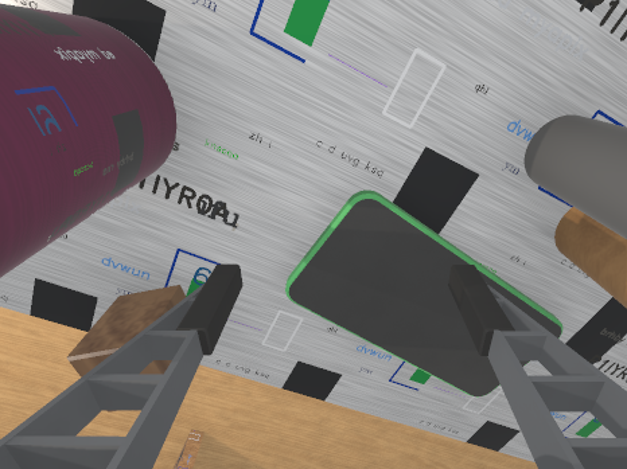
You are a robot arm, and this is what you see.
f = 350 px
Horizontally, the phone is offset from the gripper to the right.
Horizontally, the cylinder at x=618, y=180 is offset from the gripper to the right.
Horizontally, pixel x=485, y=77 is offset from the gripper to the right.
